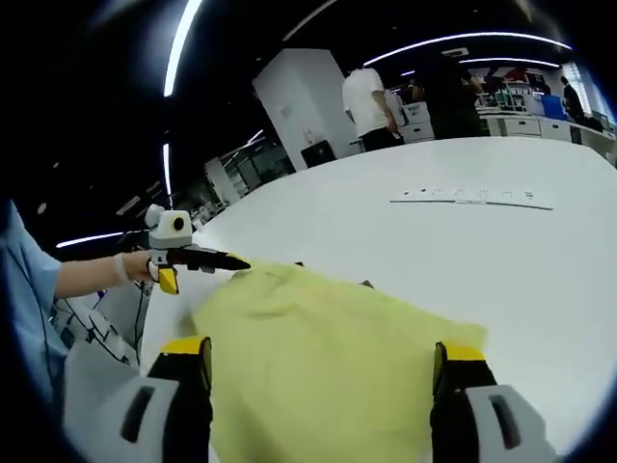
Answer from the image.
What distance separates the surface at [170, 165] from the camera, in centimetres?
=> Around 371.6 cm.
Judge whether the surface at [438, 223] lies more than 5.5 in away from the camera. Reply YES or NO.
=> YES.
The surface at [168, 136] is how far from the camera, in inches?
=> Around 108.7 in.
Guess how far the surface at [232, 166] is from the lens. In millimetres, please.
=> Around 4979 mm.
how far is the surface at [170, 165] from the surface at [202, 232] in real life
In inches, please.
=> Around 173.1 in.
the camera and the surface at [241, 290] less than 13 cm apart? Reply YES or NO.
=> NO.
